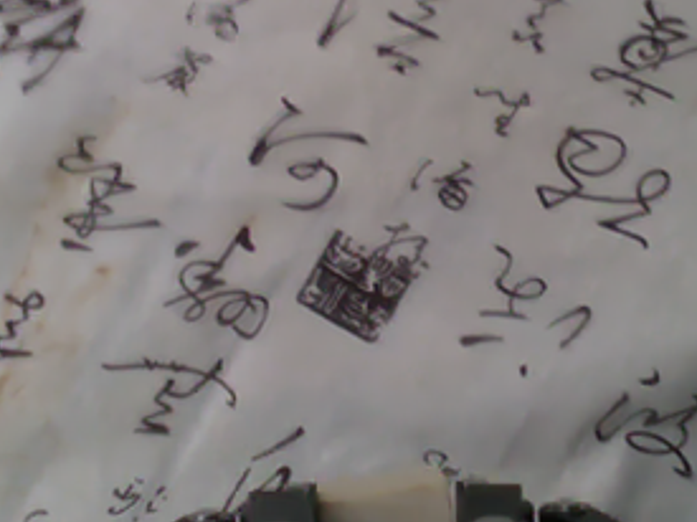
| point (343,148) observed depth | 386 millimetres. |
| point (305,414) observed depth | 389 millimetres. |
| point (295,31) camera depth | 387 millimetres. |
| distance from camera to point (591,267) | 379 millimetres. |
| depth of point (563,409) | 381 millimetres. |
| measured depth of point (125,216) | 393 millimetres. |
